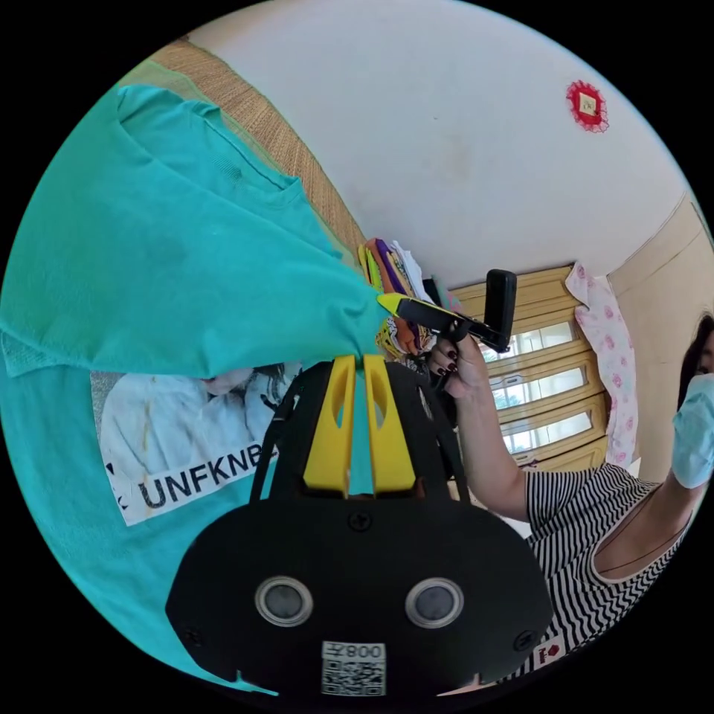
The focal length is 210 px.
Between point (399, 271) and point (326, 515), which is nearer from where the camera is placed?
point (326, 515)

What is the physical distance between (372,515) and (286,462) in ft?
0.115

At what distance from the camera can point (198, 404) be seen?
0.145 meters

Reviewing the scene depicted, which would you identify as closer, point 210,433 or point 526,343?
point 210,433

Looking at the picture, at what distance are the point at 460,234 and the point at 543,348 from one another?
4.169 feet

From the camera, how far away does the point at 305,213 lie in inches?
14.71

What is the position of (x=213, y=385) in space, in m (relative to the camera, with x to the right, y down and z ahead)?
(-0.137, 0.021, 0.162)

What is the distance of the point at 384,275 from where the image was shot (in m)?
0.773

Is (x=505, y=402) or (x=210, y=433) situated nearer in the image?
(x=210, y=433)

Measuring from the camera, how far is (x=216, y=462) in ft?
0.477

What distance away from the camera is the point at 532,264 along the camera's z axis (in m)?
1.361

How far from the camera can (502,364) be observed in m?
1.551

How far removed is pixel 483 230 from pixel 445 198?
41.5cm

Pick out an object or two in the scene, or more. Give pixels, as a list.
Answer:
- green long sleeve shirt (149, 245)

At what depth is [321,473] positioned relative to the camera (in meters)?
0.064

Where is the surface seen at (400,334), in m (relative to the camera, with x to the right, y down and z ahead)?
(0.141, -0.104, 0.743)

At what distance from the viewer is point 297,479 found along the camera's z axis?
62mm

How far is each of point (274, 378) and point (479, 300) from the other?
1871 mm
